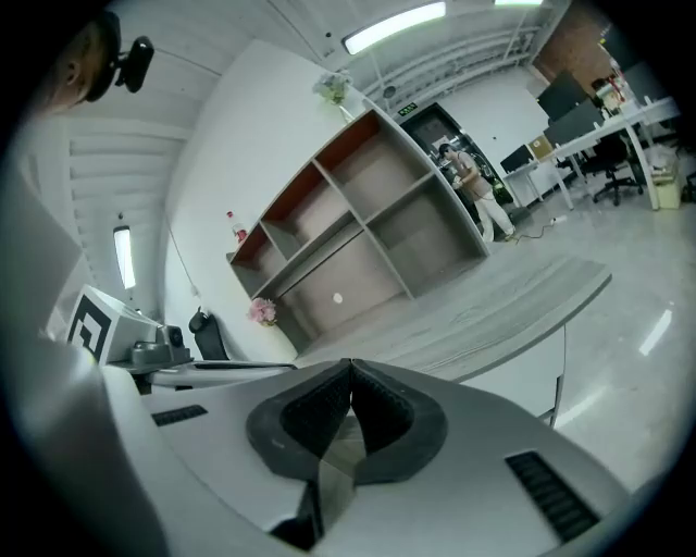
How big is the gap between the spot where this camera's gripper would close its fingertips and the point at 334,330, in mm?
638

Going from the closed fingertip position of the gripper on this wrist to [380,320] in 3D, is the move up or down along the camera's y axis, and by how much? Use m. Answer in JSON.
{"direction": "down", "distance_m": 0.082}

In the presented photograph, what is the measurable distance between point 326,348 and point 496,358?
1.663ft

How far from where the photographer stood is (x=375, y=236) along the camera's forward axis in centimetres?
50.5

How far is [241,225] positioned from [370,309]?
0.725 m

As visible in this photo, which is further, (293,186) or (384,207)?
(293,186)

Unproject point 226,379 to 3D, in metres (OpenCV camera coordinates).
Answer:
(-0.081, 0.066, 0.080)

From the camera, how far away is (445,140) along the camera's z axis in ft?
7.457

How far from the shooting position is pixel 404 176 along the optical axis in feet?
1.630

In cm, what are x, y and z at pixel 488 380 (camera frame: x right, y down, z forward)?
(15.9, 12.0, 13.9)

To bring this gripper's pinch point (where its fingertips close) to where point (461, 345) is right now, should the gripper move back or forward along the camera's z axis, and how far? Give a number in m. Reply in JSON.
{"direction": "forward", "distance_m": 0.100}

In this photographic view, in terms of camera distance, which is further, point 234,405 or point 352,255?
point 352,255

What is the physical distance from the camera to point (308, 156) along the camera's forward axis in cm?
57.2

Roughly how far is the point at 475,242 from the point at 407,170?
323 mm

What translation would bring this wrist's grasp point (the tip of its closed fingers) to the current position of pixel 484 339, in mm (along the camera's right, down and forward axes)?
(191, 34, 77)

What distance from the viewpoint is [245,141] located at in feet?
2.115

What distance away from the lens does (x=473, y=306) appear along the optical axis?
263 millimetres

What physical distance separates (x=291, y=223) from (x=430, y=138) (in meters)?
3.360

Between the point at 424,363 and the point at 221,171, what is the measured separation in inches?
51.84

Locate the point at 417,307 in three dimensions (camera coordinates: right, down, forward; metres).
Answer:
(0.173, 0.080, 0.418)

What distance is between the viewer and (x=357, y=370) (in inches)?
3.89

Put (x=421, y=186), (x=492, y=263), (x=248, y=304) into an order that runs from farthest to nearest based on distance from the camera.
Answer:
(x=248, y=304) → (x=421, y=186) → (x=492, y=263)

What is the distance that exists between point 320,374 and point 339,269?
23.36 inches

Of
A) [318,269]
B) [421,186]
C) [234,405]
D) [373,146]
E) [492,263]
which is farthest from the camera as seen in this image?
[318,269]

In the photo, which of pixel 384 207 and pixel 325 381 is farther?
pixel 384 207

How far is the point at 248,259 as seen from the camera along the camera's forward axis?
2.567 ft

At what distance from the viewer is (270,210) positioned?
56.3cm
